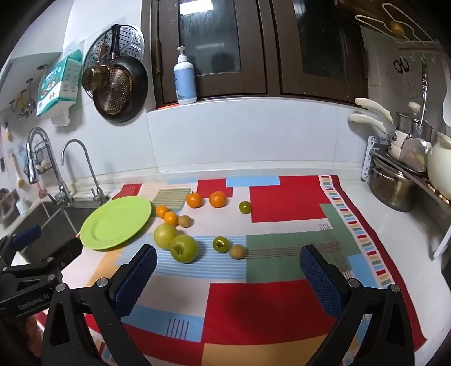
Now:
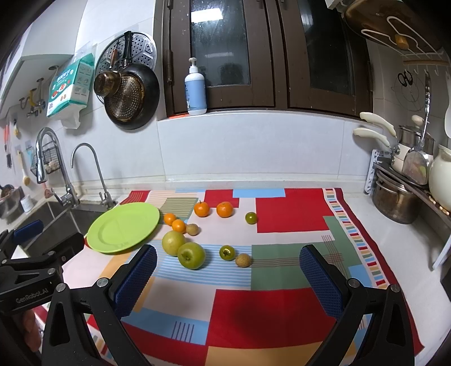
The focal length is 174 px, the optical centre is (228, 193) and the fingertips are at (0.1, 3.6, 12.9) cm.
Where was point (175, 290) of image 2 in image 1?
[168, 285]
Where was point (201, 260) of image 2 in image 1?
[194, 252]
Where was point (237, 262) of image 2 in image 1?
[231, 254]
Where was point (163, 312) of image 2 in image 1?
[158, 309]
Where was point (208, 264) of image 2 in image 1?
[202, 257]
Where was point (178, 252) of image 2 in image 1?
[170, 245]
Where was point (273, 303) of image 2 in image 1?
[270, 296]
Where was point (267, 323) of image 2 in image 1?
[264, 317]
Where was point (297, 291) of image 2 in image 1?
[294, 283]
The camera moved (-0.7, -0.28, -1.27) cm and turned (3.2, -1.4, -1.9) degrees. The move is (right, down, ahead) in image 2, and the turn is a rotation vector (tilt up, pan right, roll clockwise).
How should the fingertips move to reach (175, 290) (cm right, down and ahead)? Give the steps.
In image 1: (168, 285)
Lens distortion: too large to triangulate
Depth ≈ 24.9 cm
Right of the camera ≈ -8.8 cm
Down from the camera ≈ 16.2 cm
Offset = (right, down, depth) - fingertips = (-8.8, 16.2, 24.9) - (0.1, 3.6, 12.9) = (-8.9, 12.6, 12.0) cm
Between the fingers? no
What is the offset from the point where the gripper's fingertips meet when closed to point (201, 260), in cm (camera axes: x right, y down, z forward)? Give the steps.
In image 1: (194, 252)
Lens distortion: small
Corrected for the turn = (194, 252) rotated by (-3.2, 1.4, 1.9) degrees = (196, 262)
Shift in x = 196 - 201 = -5 px, too small to triangulate
Depth ≈ 28.1 cm
Right of the camera ≈ -4.5 cm
Down from the camera ≈ 11.4 cm
Offset = (right, down, depth) - fingertips = (-4.5, 11.4, 28.1) - (0.1, 3.6, 12.9) = (-4.6, 7.8, 15.2) cm
Between the fingers? no
